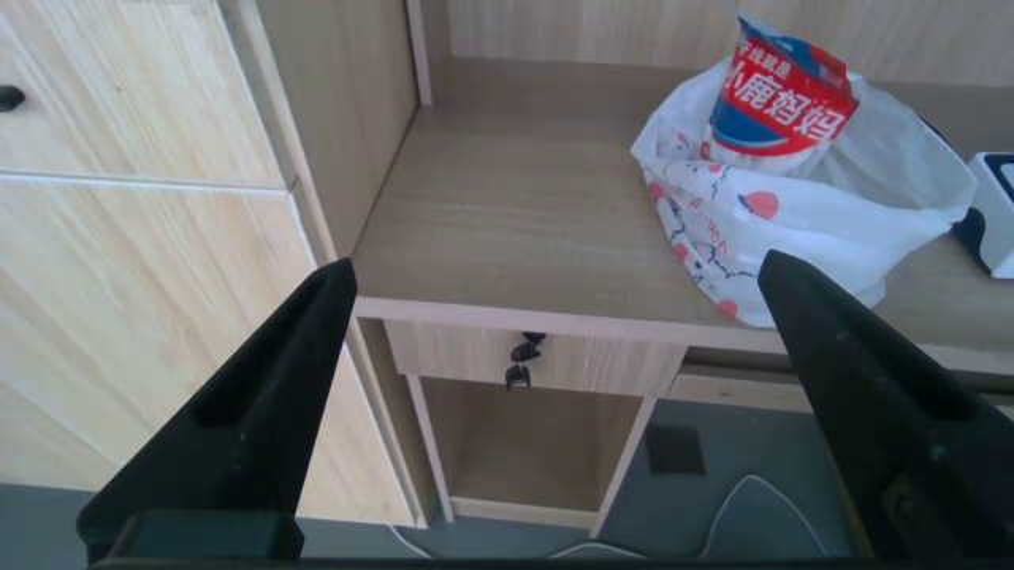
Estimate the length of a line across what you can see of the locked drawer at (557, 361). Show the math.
Real size ≈ 28.1 cm
Endpoints: (391, 347), (675, 371)
Size in pixels = √((675 − 391)² + (371 − 347)²) = 285 px
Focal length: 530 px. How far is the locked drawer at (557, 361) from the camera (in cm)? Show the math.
Depth = focal length × real size ÷ size in pixels = 530 × 28.1 ÷ 285 = 52.3 cm
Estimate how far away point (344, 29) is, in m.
0.413
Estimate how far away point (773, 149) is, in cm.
49.4
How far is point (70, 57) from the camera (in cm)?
31.1
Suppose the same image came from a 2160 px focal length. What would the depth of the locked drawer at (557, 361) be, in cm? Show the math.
Depth = focal length × real size ÷ size in pixels = 2160 × 28.1 ÷ 285 = 213.0 cm
